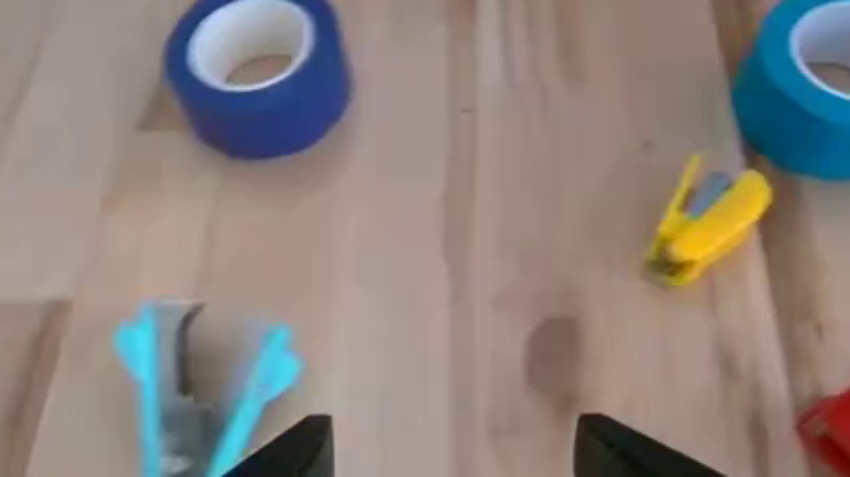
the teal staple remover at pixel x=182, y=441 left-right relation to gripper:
Left.
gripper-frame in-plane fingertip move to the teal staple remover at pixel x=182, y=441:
7.2 centimetres to the left and 3.9 centimetres down.
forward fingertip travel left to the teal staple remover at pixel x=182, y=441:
6.4 centimetres.
